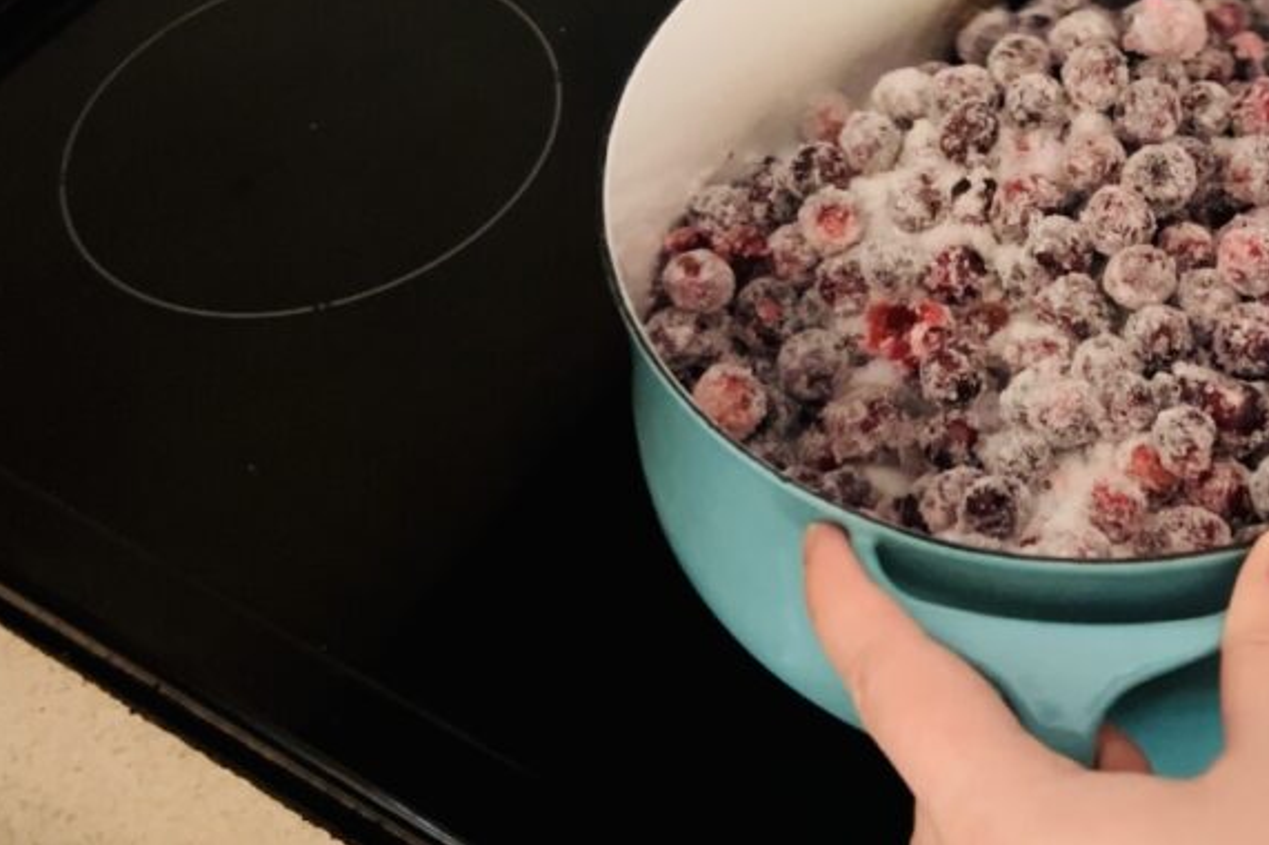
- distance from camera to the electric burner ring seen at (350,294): 66.6 cm.
